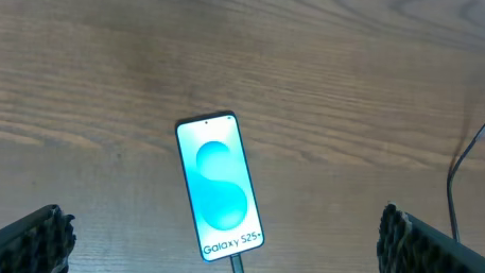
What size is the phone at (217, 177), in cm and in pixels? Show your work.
Real span ~ 15.9 cm
Opposite edges: (205, 115), (233, 253)
Apparent span = sqrt((233 - 205)**2 + (253 - 115)**2) = 141 px
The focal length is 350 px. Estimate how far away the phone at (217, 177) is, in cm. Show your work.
Distance from the camera = focal length * real span / apparent span = 350 * 15.9 / 141 = 39.5 cm
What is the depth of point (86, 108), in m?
0.386
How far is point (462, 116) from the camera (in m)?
0.519
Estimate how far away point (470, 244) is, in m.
0.475
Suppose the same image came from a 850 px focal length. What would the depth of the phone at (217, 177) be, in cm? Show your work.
Distance from the camera = focal length * real span / apparent span = 850 * 15.9 / 141 = 95.9 cm
